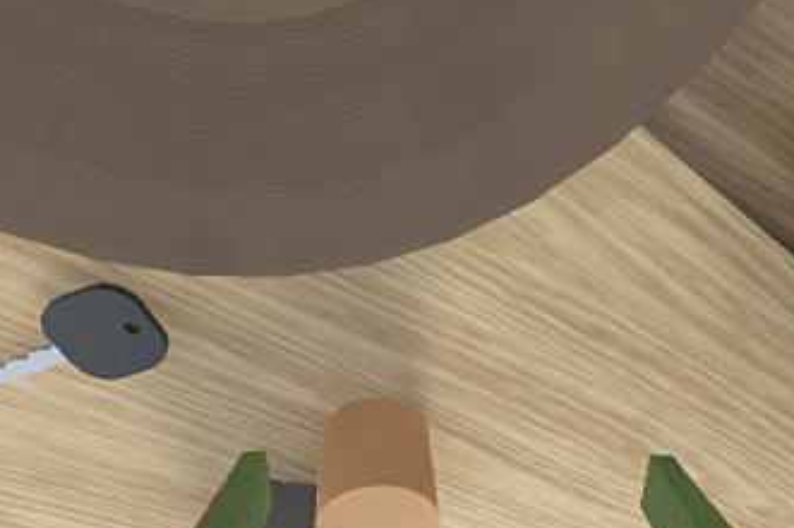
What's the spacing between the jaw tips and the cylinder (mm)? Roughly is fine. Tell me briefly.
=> Measured from the fingertips, the cylinder is 25 millimetres away.
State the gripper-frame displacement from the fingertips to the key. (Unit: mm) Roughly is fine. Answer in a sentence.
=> My fingers reach the key once I move 97 millimetres left, 28 millimetres up and 25 millimetres forward.
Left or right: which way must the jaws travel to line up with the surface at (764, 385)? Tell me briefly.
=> Measured against the claw, the surface at (764, 385) lies right.
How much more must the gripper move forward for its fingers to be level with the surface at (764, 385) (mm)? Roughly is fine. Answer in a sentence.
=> Ignoring sideways offset, the surface at (764, 385) is ahead of the fingertips along the gripper's axis by 53 millimetres.
